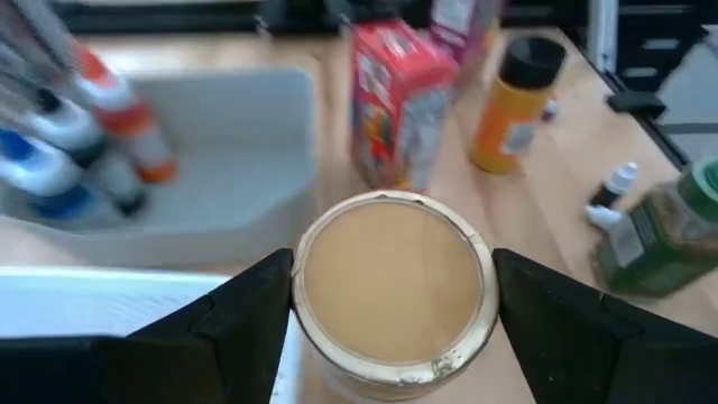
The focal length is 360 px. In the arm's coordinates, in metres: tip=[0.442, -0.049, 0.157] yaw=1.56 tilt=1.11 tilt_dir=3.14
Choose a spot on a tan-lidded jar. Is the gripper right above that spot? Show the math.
Tan-lidded jar: pixel (392, 285)
Where the gripper would land: (395, 268)
Error right in the picture ≈ -0.002 m
Error up in the picture ≈ -0.008 m
Picture right, in the arm's axes = (cos(yaw), sin(yaw)) = (cos(1.56), sin(1.56)) = (0.011, 1.000)
Picture up, in the arm's axes = (-sin(yaw), cos(yaw)) = (-1.000, 0.011)
Move = error right * picture right + error up * picture up = -0.002 * (0.011, 1.000) + (-0.008) * (-1.000, 0.011) = (0.008, -0.002) m
Target = tip + move = (0.442, -0.049) + (0.008, -0.002) = (0.450, -0.051) m
Distance to move = sqrt(0.008^2 + (-0.002)^2) = 0.008 m
Lined up (within 0.02 m)? 0.008 < 0.02, so yes
